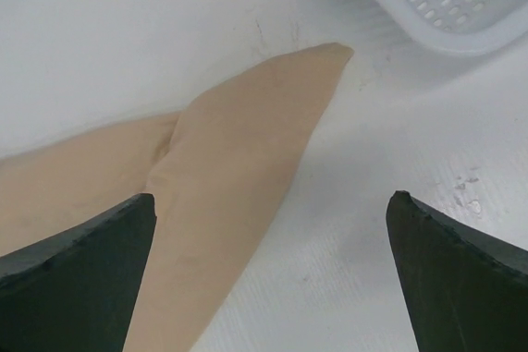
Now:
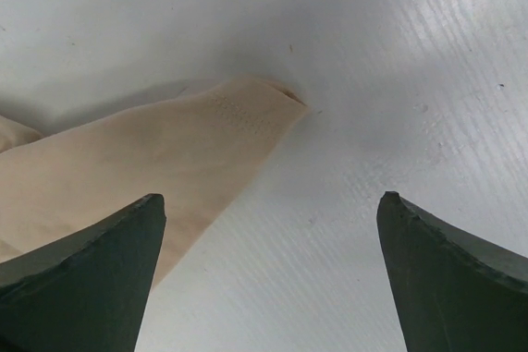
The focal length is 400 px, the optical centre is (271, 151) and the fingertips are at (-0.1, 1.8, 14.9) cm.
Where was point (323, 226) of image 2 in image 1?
[313, 283]
